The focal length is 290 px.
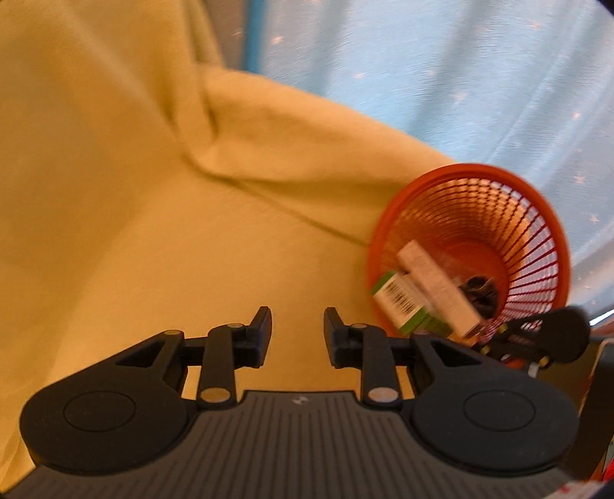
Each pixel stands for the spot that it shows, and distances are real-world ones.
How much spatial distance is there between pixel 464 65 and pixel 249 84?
0.27m

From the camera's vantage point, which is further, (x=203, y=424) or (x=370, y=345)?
(x=370, y=345)

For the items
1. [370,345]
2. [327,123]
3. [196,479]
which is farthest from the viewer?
[327,123]

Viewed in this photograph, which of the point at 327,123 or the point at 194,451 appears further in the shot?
the point at 327,123

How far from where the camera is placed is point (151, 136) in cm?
27.9

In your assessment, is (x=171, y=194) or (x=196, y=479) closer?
(x=196, y=479)

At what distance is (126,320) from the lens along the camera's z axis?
0.27 metres

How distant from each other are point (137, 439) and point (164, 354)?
37mm

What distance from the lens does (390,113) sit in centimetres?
36.5

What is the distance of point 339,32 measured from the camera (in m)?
0.29

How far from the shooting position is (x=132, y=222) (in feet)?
1.02

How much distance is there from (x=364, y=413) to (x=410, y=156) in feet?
0.96

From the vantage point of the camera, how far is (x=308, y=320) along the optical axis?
1.069ft

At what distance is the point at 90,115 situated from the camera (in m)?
0.18

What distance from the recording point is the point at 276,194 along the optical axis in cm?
38.9

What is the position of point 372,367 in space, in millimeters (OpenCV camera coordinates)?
(19, 33, 74)

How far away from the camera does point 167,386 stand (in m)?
0.06

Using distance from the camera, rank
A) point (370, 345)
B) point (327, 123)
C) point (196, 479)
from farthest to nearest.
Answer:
point (327, 123), point (370, 345), point (196, 479)

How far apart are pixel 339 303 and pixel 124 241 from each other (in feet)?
0.92

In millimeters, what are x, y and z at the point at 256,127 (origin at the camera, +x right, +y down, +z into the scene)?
(-58, -148, 313)

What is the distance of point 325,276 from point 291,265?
4.5cm

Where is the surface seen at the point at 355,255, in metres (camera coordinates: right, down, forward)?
(0.069, 0.005, 0.386)

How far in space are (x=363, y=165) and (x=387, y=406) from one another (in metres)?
0.29
